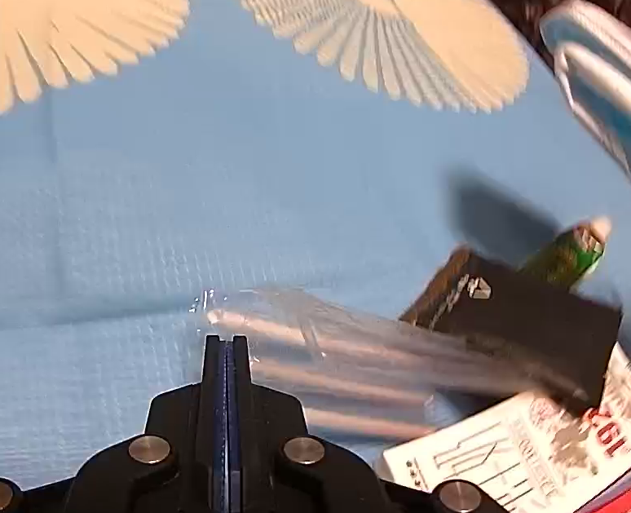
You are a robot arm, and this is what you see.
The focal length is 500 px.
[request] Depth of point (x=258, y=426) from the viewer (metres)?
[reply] Approximately 0.09 metres.
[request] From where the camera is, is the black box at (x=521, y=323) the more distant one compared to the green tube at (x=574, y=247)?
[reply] Nope.
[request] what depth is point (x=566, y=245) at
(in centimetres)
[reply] 24 centimetres from the camera.
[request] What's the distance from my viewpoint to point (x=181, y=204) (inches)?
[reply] Depth: 8 inches.
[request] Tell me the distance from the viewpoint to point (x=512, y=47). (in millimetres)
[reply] Close to 386 millimetres.
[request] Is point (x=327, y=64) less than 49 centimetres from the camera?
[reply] Yep.
